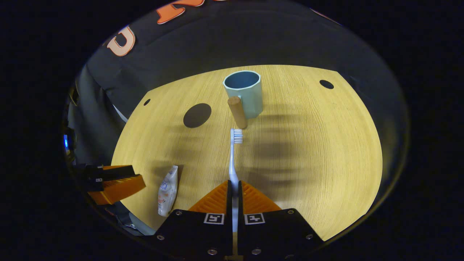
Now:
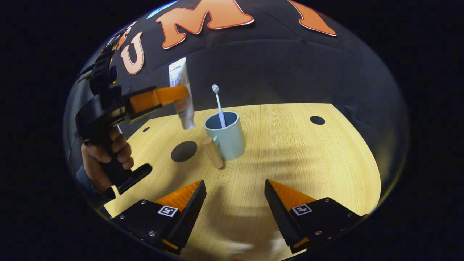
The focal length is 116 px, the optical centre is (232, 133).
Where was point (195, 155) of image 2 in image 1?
[211, 117]
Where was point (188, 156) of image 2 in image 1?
[203, 120]
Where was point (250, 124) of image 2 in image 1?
[262, 83]
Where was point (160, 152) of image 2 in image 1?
[170, 121]
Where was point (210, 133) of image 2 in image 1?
[233, 92]
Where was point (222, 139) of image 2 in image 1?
[245, 98]
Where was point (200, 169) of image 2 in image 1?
[220, 131]
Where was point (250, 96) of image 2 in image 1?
[258, 56]
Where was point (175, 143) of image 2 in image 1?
[184, 109]
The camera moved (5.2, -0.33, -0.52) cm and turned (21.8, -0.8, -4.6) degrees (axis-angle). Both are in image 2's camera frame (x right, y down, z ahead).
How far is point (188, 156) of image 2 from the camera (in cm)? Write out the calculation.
Same point in image 1: (203, 120)
Lens distortion: too large to triangulate
Estimated depth ≈ 31.4 cm
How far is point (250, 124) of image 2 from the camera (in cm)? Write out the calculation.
Same point in image 1: (262, 83)
Lens distortion: too large to triangulate
Estimated depth ≈ 37.5 cm
